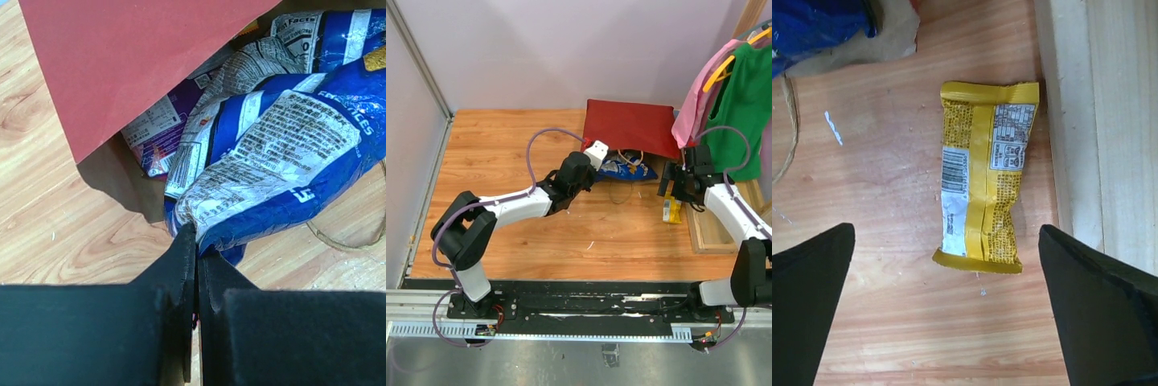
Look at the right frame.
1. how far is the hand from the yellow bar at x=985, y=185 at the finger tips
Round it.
About 6 centimetres
